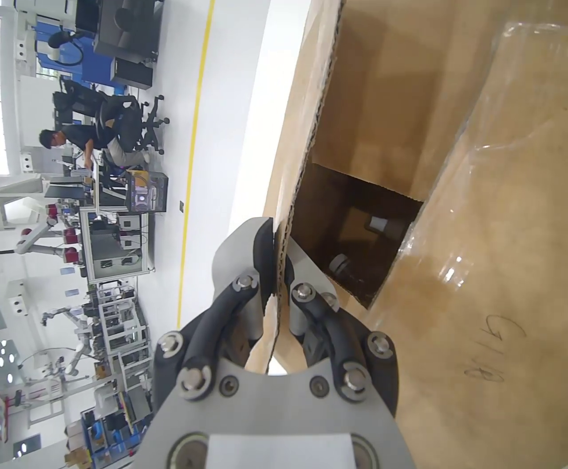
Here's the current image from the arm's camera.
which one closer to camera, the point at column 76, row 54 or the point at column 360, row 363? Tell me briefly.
The closer one is the point at column 360, row 363.
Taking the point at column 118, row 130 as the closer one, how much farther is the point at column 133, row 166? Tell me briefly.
About 0.63 meters.
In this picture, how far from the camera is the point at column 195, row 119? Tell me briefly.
It's about 1.91 meters away.
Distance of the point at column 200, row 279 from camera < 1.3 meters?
No.
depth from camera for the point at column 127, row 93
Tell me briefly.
About 3.40 meters.
